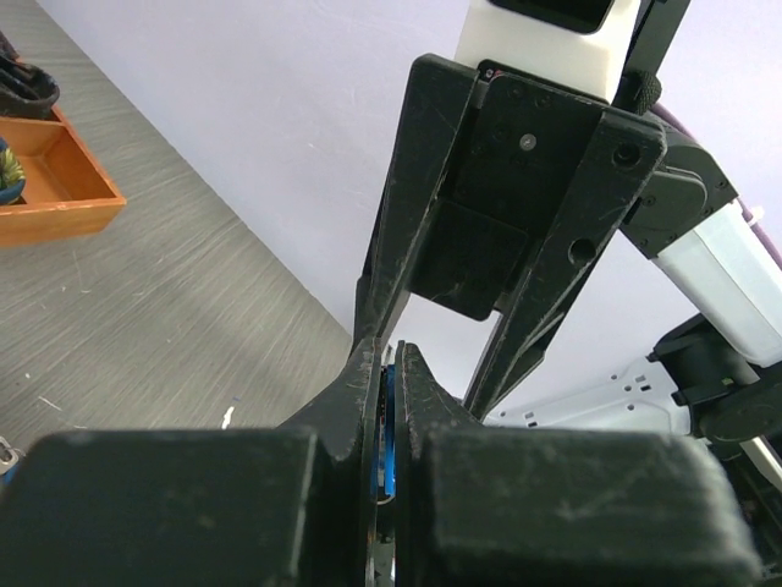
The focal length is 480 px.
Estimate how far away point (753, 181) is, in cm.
60.3
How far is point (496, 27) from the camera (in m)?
0.154
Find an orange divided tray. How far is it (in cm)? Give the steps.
Location: (47, 153)
Edge pixels: (46, 122), (65, 236)
Apparent span = √((65 − 46)² + (236 − 122)²) = 116 px
Actual span ≈ 10.3 cm
Distance = focal length × actual span / apparent span = 480 × 10.3 / 116 = 42.6 cm
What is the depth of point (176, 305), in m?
0.483
